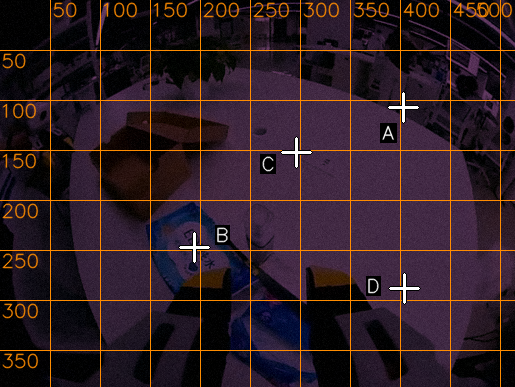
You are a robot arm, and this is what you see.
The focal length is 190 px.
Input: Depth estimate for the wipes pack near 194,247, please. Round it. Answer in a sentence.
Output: I'd say 27 cm.
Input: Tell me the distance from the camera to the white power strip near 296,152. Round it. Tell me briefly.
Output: About 46 cm.
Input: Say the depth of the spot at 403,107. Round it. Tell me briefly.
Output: 187 cm, roughly.
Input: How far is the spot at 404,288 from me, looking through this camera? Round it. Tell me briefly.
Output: Maybe 22 cm.
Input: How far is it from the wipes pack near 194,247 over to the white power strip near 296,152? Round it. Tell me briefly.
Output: Somewhere around 32 cm.
